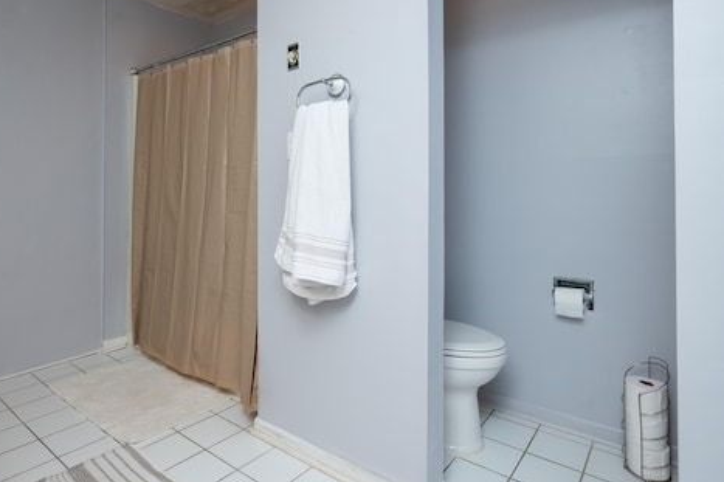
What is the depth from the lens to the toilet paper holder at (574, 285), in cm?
188.5
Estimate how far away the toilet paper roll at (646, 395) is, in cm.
159.0
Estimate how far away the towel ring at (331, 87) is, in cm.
156.7
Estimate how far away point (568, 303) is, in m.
1.884
